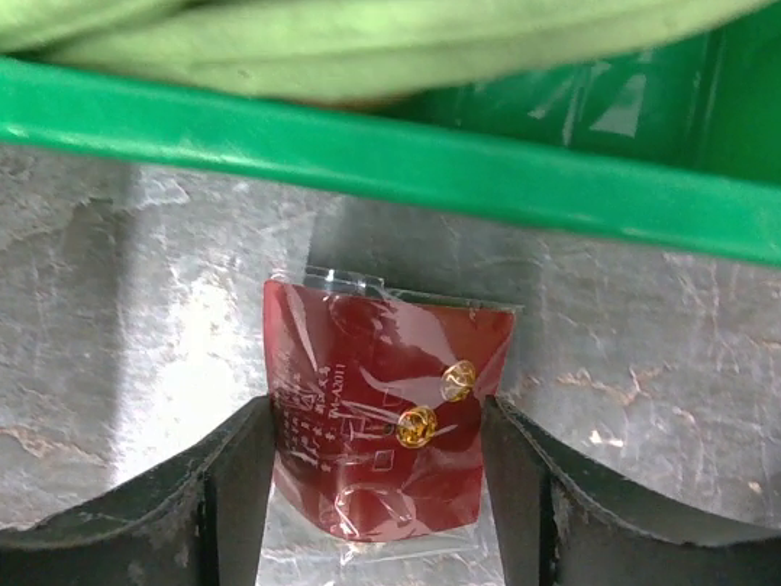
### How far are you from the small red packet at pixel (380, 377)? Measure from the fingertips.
About 1.0 inches.

